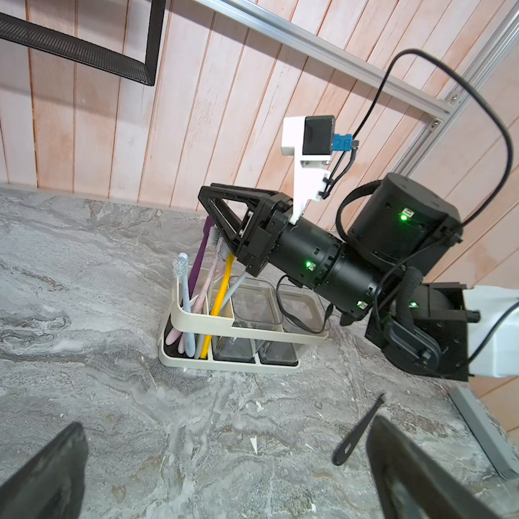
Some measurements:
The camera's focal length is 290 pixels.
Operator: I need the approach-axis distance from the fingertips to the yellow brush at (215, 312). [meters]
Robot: Close to 0.229 meters.
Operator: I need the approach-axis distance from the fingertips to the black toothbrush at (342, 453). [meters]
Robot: Close to 0.188 meters.
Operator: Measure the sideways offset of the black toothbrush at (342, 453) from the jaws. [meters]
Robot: About 0.162 meters right, I think.
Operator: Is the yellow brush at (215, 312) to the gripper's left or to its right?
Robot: Hmm, left.
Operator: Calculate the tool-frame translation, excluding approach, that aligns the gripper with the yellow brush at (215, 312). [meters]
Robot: It's 0.014 meters left and 0.120 meters down in the gripper's frame.
